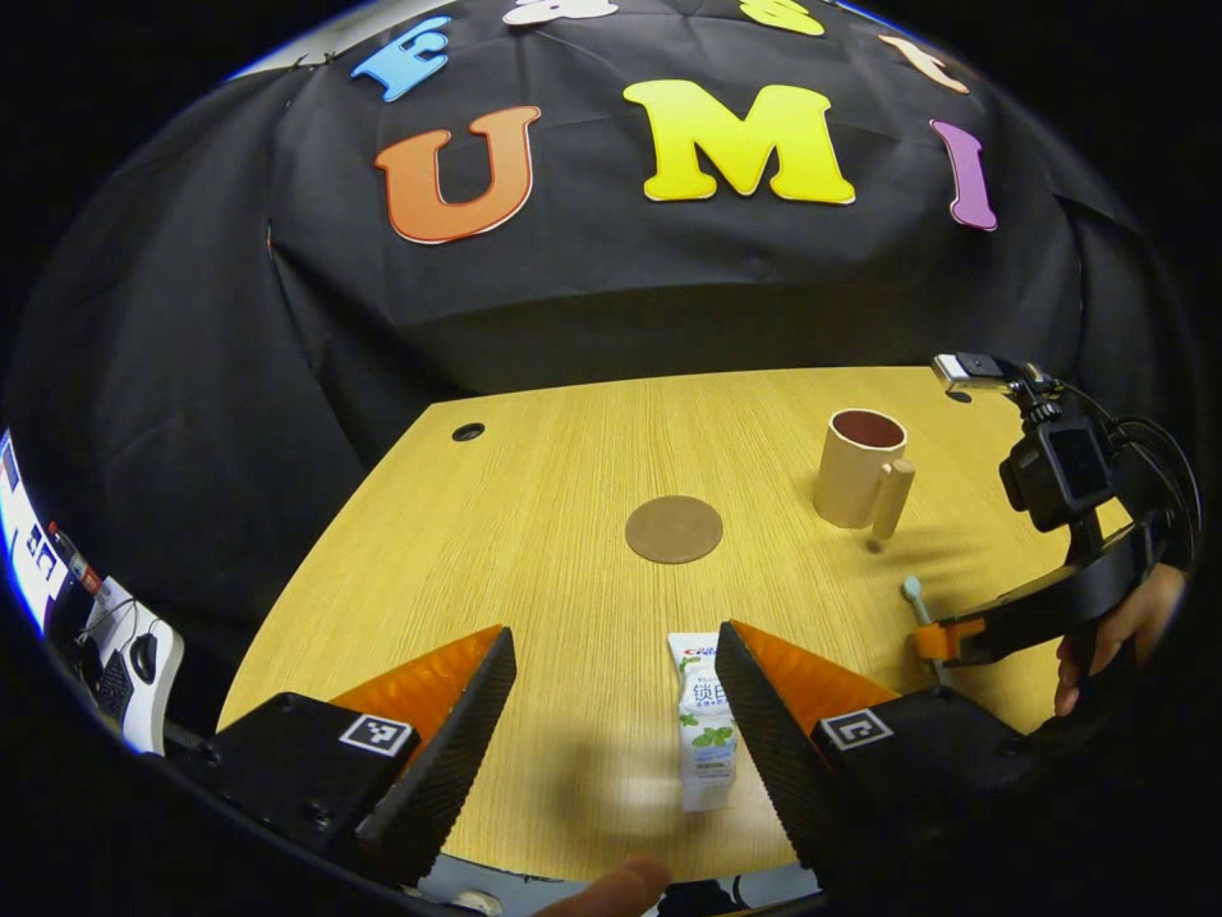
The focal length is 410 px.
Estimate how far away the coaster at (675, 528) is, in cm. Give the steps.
Real span: about 8.0 cm
Opposite edges: (625, 530), (722, 530)
Span in pixels = 722 - 625 = 97 px
Distance = focal length * real span / span in pixels = 410 * 8.0 / 97 = 33.8 cm
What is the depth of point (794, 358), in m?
0.60
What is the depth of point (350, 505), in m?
0.40
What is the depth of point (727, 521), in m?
0.32
